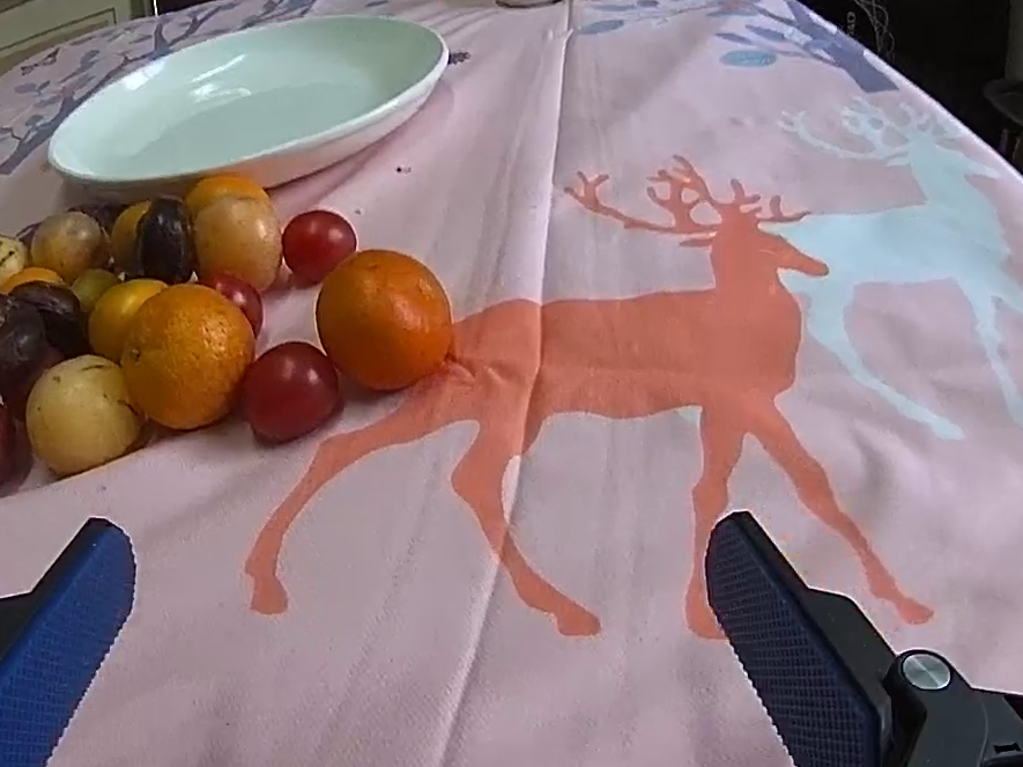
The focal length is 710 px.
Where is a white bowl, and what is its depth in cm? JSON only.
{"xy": [275, 105], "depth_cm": 44.9}
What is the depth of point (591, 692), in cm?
13.8
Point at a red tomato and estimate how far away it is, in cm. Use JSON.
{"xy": [294, 388], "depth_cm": 21.6}
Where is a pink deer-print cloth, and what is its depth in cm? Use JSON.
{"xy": [422, 727], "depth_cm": 13.7}
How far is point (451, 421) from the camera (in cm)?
21.3
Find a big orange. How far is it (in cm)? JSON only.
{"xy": [384, 309], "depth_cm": 21.5}
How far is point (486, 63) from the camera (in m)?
0.467
